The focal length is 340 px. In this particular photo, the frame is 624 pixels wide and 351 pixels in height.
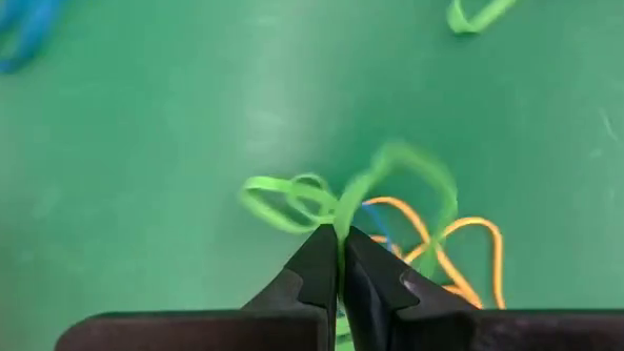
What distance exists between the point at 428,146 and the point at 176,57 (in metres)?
0.13

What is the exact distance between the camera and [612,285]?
15.8 centimetres

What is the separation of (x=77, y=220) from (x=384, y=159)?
15.8 centimetres

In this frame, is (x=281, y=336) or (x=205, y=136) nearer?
(x=281, y=336)

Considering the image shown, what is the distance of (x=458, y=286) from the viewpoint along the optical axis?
0.16 m

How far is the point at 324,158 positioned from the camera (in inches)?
6.34

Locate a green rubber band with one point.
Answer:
(294,193)

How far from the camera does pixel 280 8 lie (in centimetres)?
15.7

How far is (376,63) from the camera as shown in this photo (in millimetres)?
156

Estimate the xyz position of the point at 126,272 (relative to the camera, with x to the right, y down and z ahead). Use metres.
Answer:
(-0.095, 0.050, 0.172)

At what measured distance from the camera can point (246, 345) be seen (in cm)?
3.5

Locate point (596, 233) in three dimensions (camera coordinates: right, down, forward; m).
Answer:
(0.131, 0.027, 0.157)

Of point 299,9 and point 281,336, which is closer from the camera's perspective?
point 281,336

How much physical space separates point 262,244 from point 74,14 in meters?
0.14

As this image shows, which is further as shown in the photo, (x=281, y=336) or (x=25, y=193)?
(x=25, y=193)

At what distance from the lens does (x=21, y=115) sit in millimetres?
168

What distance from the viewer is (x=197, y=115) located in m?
0.16

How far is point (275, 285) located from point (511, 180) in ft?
0.45
